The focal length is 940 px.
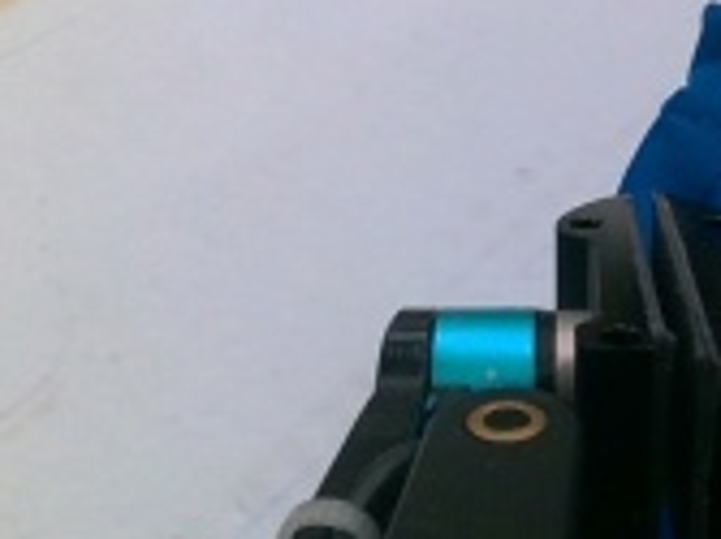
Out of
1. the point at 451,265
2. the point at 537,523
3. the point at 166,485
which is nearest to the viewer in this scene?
the point at 537,523

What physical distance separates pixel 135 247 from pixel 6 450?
58 mm

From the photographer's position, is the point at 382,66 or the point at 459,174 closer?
the point at 459,174

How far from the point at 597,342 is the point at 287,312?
151 mm

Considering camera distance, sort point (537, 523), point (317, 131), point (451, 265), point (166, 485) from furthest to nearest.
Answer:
point (317, 131)
point (451, 265)
point (166, 485)
point (537, 523)

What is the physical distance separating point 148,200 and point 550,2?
13.4 cm

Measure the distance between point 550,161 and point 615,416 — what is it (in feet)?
0.560

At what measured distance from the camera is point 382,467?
0.265ft

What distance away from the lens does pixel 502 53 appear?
27.8 centimetres

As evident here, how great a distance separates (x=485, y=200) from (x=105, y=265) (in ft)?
0.312

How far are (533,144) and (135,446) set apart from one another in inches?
4.85

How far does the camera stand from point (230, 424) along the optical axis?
0.694 feet

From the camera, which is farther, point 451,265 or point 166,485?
point 451,265

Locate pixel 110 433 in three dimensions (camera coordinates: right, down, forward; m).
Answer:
(-0.052, 0.035, 0.217)

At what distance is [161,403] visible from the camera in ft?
0.719

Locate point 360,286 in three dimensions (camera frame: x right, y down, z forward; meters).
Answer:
(0.001, 0.004, 0.230)

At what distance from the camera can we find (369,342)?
219 mm

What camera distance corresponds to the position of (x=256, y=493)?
0.654 feet

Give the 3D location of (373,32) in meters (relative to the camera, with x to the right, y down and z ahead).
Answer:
(0.005, -0.073, 0.294)

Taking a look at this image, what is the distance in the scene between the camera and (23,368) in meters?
0.233

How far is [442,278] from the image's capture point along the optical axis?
8.92 inches

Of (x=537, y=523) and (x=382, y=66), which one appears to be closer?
(x=537, y=523)

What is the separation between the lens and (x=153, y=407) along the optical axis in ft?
0.718
